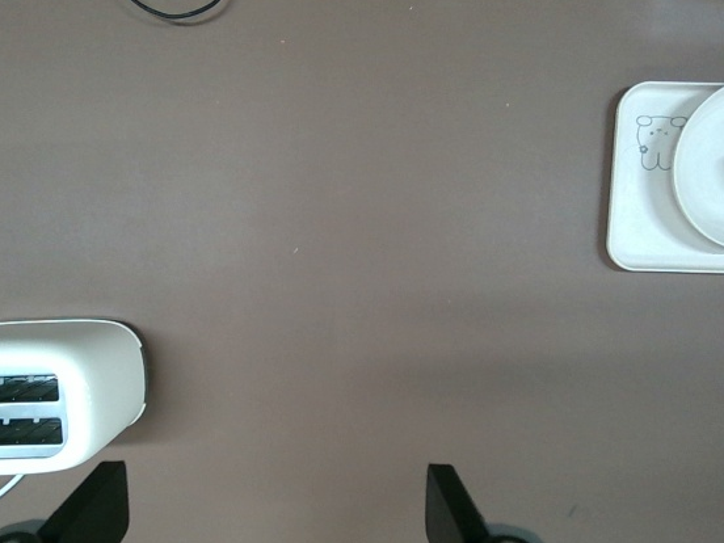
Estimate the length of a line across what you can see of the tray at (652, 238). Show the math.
Real span: about 22.1 cm
Edges: (665, 83), (665, 270)
Span in pixels = 270 - 83 = 187 px
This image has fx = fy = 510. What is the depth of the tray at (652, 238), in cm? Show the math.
Depth = focal length * real span / span in pixels = 510 * 22.1 / 187 = 60.3 cm
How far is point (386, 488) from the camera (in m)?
0.646
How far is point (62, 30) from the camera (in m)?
0.597
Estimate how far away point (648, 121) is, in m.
0.598
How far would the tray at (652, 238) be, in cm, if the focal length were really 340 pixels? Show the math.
Depth = focal length * real span / span in pixels = 340 * 22.1 / 187 = 40.2 cm
